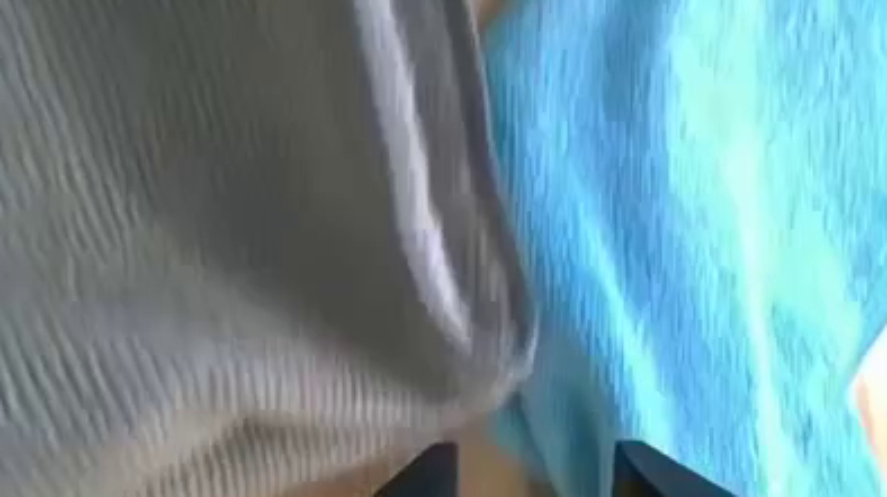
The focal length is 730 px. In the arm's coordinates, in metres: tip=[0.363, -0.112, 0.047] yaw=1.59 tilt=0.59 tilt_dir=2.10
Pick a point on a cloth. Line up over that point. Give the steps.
Cloth: at (735, 106)
Where the gripper would land: (409, 422)
Error right in the image ≈ 0.087 m
Error up in the image ≈ 0.072 m
Image right, in the arm's axes = (cos(yaw), sin(yaw)) = (cos(1.59), sin(1.59)) = (-0.019, 1.000)
Image up, in the arm's axes = (-sin(yaw), cos(yaw)) = (-1.000, -0.019)
Move = error right · image right + error up · image up = 0.087 · (-0.019, 1.000) + 0.072 · (-1.000, -0.019) = (-0.074, 0.086) m
Goal = tip + move = (0.363, -0.112) + (-0.074, 0.086) = (0.289, -0.026) m
Length of the move = √((-0.074)² + 0.086²) = 0.113 m
Already lined up (within 0.02 m)? 0.113 ≥ 0.02, so no
